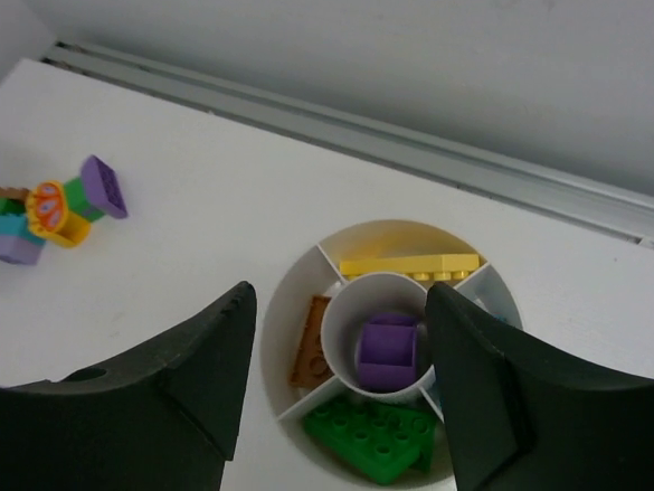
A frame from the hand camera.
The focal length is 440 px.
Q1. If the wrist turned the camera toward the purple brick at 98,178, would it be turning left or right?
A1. left

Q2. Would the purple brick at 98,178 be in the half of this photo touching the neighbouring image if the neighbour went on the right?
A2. no

